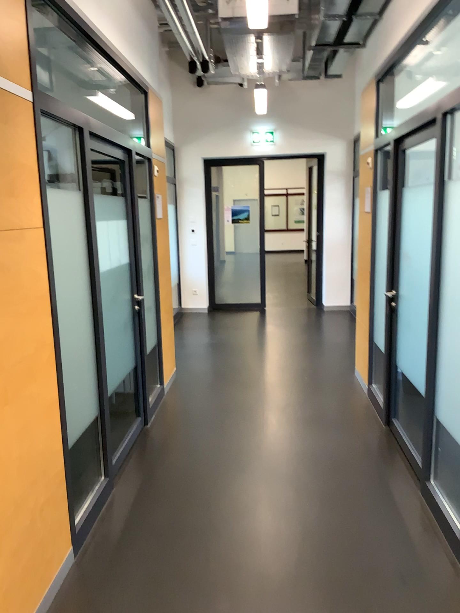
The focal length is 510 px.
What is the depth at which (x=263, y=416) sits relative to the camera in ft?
13.3

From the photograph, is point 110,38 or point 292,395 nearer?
point 110,38

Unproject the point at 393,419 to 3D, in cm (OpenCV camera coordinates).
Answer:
(118, 86, 368)

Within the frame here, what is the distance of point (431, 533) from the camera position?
2.54 meters

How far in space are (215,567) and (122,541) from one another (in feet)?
1.70

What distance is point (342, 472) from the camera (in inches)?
125

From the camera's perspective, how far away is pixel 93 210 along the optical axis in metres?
3.18

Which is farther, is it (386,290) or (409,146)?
(386,290)

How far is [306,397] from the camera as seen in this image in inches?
174

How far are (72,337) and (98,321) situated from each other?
13.8 inches

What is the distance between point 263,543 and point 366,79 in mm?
3521

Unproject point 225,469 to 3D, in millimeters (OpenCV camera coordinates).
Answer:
(-24, 1077, 3242)

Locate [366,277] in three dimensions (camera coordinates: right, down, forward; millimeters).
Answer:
(1165, -186, 4324)

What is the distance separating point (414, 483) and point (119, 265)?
2.34 m

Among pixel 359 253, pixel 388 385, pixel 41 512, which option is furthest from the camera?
pixel 359 253

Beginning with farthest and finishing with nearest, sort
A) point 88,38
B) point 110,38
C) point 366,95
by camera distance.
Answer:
point 366,95
point 110,38
point 88,38

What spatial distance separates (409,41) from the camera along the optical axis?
293 cm

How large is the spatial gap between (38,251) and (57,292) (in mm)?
376

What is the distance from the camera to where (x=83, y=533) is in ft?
8.43

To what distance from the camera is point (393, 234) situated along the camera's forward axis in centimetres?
350

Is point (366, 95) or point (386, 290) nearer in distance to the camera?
point (386, 290)

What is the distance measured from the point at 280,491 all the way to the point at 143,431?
1.30 metres

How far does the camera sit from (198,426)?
3.91m
